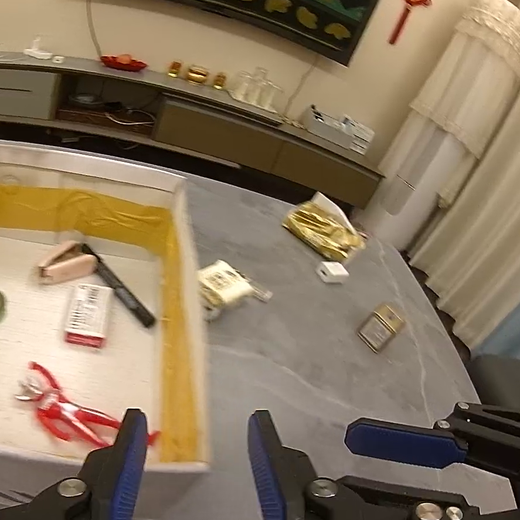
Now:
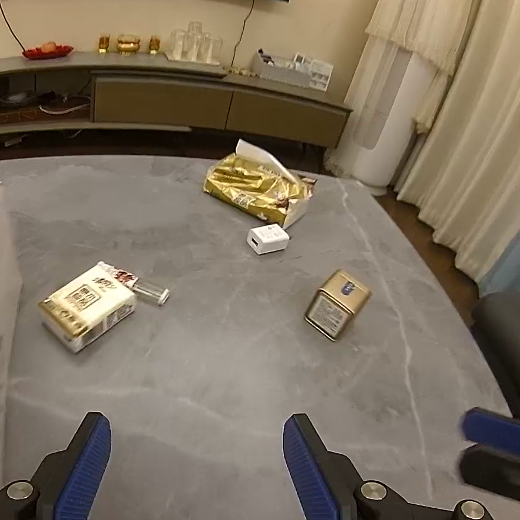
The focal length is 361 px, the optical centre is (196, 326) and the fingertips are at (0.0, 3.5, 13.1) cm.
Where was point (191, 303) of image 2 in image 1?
[284, 306]
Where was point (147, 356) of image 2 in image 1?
[258, 335]
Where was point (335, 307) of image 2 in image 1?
[382, 327]
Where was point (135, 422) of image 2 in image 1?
[255, 376]
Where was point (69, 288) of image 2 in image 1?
[206, 272]
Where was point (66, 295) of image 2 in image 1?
[205, 276]
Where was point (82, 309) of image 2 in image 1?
[220, 290]
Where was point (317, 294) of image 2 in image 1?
[370, 315]
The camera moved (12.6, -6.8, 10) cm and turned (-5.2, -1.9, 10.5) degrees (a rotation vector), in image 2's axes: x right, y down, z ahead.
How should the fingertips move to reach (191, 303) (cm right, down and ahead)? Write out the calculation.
Same point in image 1: (284, 306)
Lens distortion: small
Without the rotation = (284, 306) rotated by (5.2, 1.9, -10.5) degrees = (290, 256)
Shift in x = 290 - 191 = 99 px
Pixels from centre = 290 - 196 = 94 px
Depth = (focal length × move right - pixels from centre × move ahead) / shift = (361 × 12.6 - 94 × 10) / 99 = (4548.6 - 940) / 99 = 3608.6 / 99 = 36.5 cm
Right of the camera = (x - centre x) × depth / focal length = (191 - 196) × 36.5 / 361 = -0.5 cm
Down from the camera = (y - centre y) × depth / focal length = (303 - 326) × 36.5 / 361 = -2.3 cm
From the fingertips = (right, down, depth) - fingertips = (-0.5, -2.3, 36.5) - (0.0, 3.5, 13.1) = (-0.5, -5.8, 23.4) cm
Between the fingers? no
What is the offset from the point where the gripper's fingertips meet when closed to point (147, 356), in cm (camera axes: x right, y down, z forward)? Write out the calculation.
Same point in image 1: (258, 335)
Lens distortion: small
Without the rotation = (258, 335) rotated by (5.2, 1.9, -10.5) degrees = (268, 290)
Shift in x = 268 - 147 = 121 px
Pixels from centre = 268 - 196 = 72 px
Depth = (focal length × move right - pixels from centre × move ahead) / shift = (361 × 12.6 - 72 × 10) / 121 = (4548.6 - 720) / 121 = 3828.6 / 121 = 31.6 cm
Right of the camera = (x - centre x) × depth / focal length = (147 - 196) × 31.6 / 361 = -4.3 cm
Down from the camera = (y - centre y) × depth / focal length = (356 - 326) × 31.6 / 361 = 2.6 cm
From the fingertips = (right, down, depth) - fingertips = (-4.3, 2.6, 31.6) - (0.0, 3.5, 13.1) = (-4.3, -0.9, 18.5) cm
Between the fingers? no
